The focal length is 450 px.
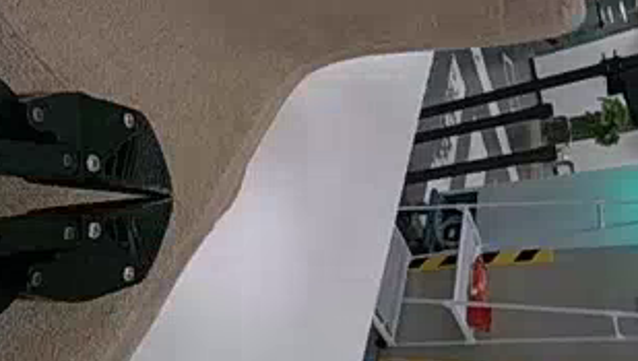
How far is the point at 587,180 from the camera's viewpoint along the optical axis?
231.1cm

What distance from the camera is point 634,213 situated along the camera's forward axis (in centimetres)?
201.5

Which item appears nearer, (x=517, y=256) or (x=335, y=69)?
(x=335, y=69)

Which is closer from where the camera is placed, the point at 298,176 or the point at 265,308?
the point at 265,308

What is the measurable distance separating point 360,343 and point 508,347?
1.726 metres

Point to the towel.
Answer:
[240, 1]

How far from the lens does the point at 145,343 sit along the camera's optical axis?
236mm

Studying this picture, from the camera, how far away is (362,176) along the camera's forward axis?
473 mm

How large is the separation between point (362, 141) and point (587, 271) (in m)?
1.941

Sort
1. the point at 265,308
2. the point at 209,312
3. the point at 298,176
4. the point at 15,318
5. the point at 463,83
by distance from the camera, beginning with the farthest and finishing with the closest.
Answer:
1. the point at 463,83
2. the point at 298,176
3. the point at 265,308
4. the point at 209,312
5. the point at 15,318

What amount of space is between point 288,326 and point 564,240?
85.78 inches

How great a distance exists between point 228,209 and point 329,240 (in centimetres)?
12.9

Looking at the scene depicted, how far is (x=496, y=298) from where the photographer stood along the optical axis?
2.085m

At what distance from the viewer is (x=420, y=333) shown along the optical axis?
2.100m

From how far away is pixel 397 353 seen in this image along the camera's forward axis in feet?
6.861

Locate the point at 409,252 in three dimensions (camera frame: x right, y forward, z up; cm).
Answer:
(50.4, 247.6, -40.2)

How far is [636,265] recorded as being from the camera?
1.887 metres

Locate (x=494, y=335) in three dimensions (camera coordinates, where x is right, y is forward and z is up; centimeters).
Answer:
(76.5, 192.1, -67.6)
